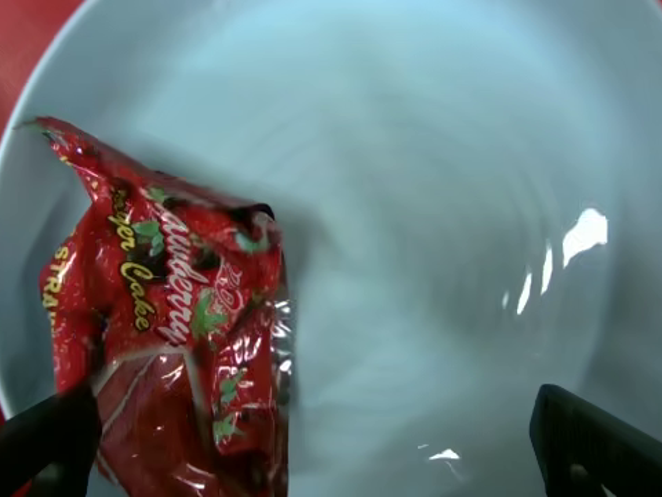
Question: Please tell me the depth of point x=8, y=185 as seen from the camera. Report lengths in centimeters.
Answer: 8.8 centimeters

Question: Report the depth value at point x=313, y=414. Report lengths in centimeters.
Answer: 12.7 centimeters

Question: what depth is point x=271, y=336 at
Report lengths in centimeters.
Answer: 10.3 centimeters

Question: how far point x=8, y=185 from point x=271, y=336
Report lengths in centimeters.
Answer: 6.3 centimeters

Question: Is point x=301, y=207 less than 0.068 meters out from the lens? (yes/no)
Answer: no

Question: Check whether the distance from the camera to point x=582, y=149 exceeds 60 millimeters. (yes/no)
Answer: yes

